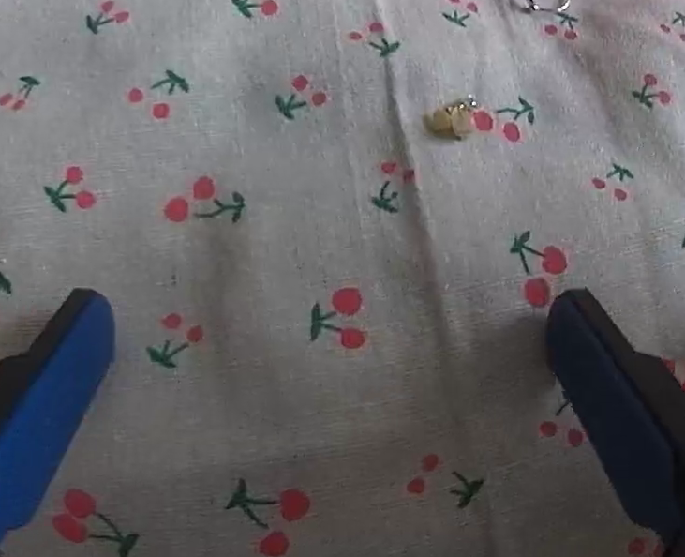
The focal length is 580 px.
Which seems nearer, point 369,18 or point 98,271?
point 98,271

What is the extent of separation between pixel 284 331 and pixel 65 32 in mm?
99

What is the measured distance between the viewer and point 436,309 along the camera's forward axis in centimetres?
12.1

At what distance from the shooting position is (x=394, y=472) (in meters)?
0.109

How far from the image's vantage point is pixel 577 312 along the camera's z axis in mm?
104

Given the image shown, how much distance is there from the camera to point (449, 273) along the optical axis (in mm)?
124

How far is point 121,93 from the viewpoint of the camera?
130 millimetres

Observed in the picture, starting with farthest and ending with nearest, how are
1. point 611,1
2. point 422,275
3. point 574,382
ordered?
point 611,1, point 422,275, point 574,382

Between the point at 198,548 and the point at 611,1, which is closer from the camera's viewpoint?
the point at 198,548

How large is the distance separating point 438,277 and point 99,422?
0.078m

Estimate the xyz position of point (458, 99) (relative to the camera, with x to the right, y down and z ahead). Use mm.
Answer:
(30, -44, 138)

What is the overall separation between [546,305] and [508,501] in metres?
0.043

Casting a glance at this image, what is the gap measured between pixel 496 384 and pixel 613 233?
4.8 centimetres

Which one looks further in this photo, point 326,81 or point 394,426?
point 326,81

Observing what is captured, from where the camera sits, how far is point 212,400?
114 mm

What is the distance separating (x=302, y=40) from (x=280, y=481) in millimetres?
105

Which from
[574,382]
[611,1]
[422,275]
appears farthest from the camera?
[611,1]

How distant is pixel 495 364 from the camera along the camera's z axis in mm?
117

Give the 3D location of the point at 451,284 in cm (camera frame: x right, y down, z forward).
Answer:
(2.3, 0.2, 12.3)

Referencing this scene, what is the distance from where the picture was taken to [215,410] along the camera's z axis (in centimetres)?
11.3

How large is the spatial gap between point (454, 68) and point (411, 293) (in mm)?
62

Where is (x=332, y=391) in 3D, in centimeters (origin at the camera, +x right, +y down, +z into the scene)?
(-0.2, 2.3, 11.5)

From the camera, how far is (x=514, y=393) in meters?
0.115
